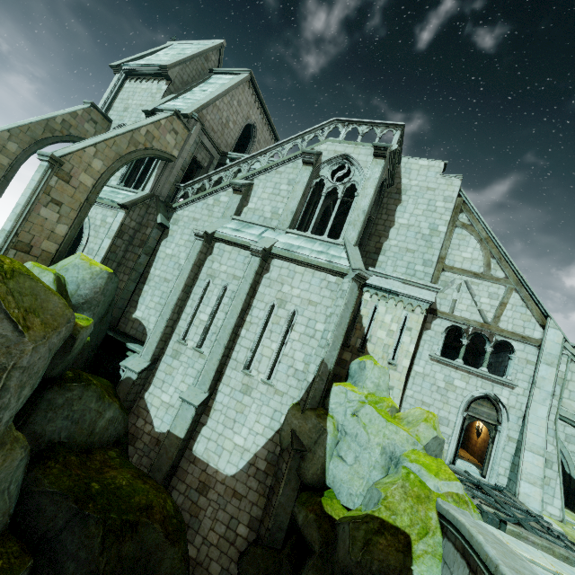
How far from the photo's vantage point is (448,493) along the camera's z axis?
6.91 meters

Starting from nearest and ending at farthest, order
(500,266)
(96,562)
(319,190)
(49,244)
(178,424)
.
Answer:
1. (96,562)
2. (178,424)
3. (49,244)
4. (500,266)
5. (319,190)

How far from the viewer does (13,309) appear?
20.0ft

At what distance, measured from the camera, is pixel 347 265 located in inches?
444

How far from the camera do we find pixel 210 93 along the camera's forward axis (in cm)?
1812

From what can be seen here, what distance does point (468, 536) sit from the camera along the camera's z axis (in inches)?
184

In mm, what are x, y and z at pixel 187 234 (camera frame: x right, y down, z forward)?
(-5444, -2856, 15625)

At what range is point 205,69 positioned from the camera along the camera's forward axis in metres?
20.8

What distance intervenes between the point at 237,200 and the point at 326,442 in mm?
11570

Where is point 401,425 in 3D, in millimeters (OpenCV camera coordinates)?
(3579, 4343, 9055)

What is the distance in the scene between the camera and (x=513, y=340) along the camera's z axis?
41.9 feet

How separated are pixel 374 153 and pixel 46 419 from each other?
613 inches

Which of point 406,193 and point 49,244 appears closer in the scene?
point 49,244

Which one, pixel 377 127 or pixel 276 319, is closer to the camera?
pixel 276 319

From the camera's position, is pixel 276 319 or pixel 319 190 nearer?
pixel 276 319

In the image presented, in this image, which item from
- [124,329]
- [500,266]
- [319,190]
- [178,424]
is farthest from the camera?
[319,190]

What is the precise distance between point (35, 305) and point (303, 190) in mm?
10933

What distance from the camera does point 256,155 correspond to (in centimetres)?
1562

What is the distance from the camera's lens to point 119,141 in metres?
13.4

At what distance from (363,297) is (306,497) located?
8732 millimetres

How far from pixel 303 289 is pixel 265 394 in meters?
4.35

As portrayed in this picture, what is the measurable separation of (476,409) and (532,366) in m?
2.96

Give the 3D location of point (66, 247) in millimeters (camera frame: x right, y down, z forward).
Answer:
(-9752, -1768, 12711)
